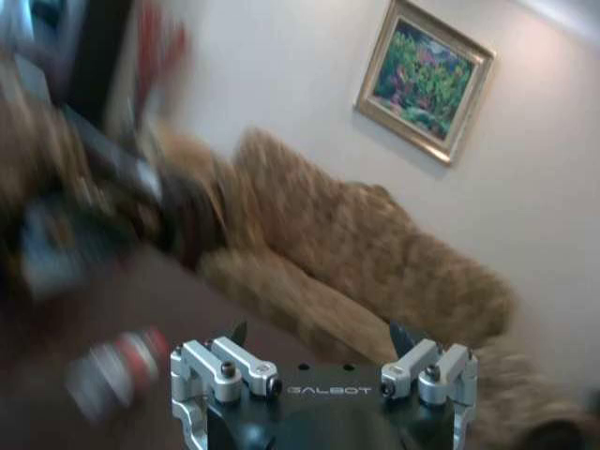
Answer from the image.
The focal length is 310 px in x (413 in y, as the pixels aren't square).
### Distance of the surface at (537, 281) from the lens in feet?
Roughly 7.3 feet.

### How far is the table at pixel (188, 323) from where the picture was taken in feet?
Roughly 2.6 feet.

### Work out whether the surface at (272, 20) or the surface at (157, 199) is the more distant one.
The surface at (272, 20).

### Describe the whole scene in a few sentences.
A silver and black gripper marked GALBOT is at the bottom of a tilted, motion-blurred view of a room. Behind it is a brown patterned sofa against a pale wall, where a colourful painting hangs in a gold frame. On the left, a blurred object with a red end and a grey body lies on a dark brown surface, with more indistinct items beyond it.

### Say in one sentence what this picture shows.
A blurry, tilted view past a robot gripper shows a living room with a patterned brown sofa, a framed painting on a pale wall and a dark surface with a red and silver-grey object on it.

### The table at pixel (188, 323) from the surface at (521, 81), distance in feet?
Roughly 8.0 feet.

